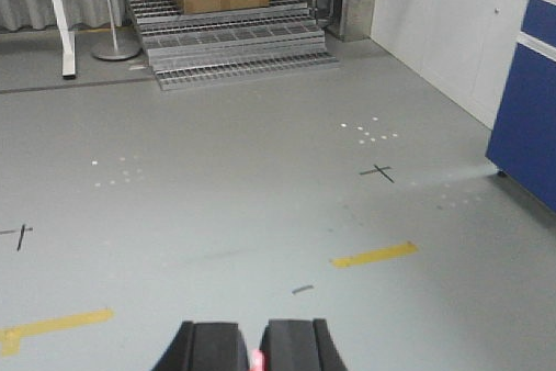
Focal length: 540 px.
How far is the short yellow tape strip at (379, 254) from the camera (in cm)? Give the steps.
True span: about 27.7 cm
Edges: (333, 265), (416, 246)
Span in pixels = sqrt((416 - 333)^2 + (265 - 246)^2) = 85 px
Distance = focal length * true span / span in pixels = 540 * 27.7 / 85 = 176.0 cm
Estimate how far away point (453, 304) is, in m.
1.493
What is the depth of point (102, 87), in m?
2.645
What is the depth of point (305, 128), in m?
2.311
